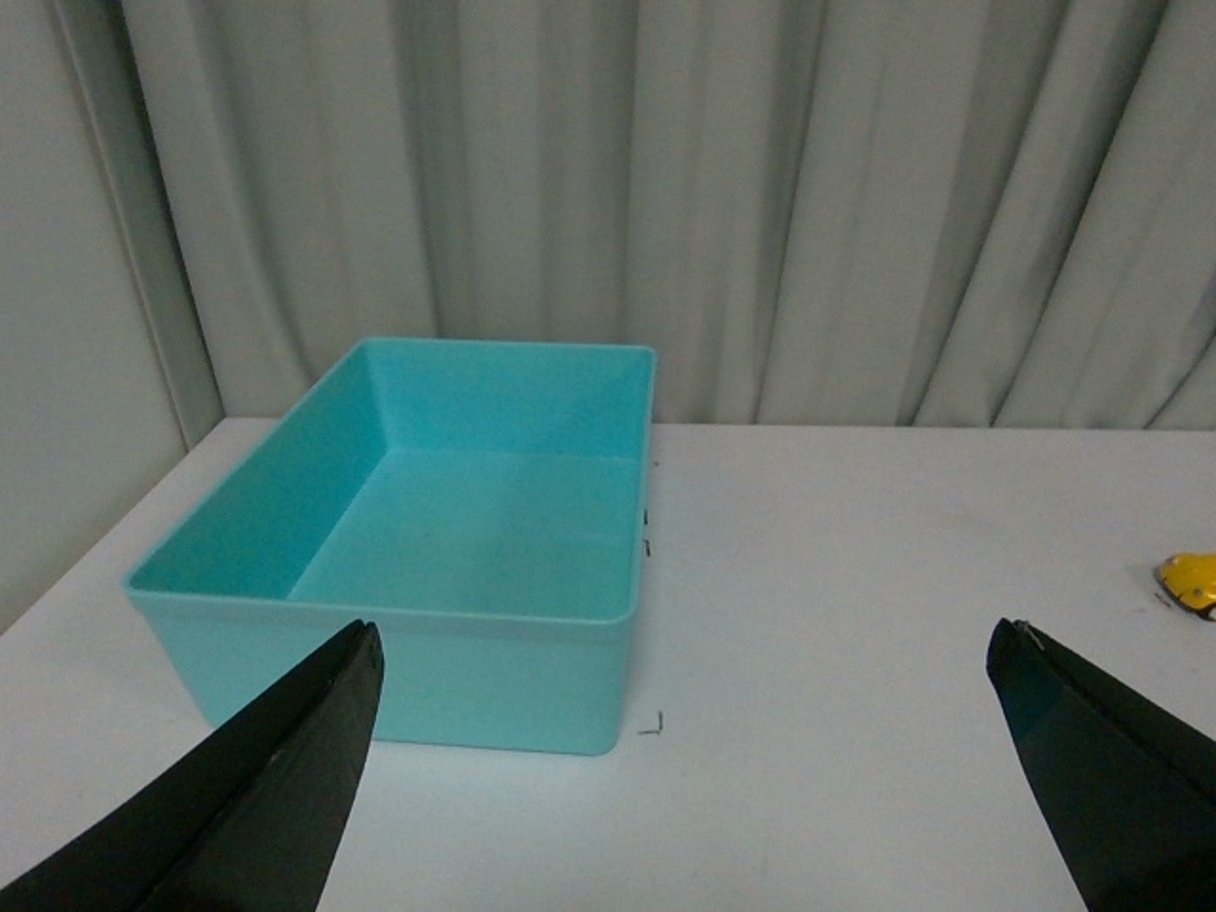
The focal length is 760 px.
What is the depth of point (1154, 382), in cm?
63.9
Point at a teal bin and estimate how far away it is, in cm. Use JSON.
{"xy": [572, 686], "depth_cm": 35.6}
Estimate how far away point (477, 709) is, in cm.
37.4
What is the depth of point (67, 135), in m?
0.51
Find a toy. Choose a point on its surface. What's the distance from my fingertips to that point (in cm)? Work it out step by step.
Where the fingertips would meet: pixel (673, 626), depth ≈ 10.2 cm
Toy: pixel (1196, 584), depth ≈ 48.7 cm
Ahead = object depth - fingertip depth = 48.7 - 10.2 = 38.5 cm
Right of the fingertips ≈ 37.3 cm
Down from the fingertips ≈ 5.5 cm
Straight-line distance = √(ahead² + right² + down²) = √(38.5² + 37.3² + 5.5²) = 53.9 cm
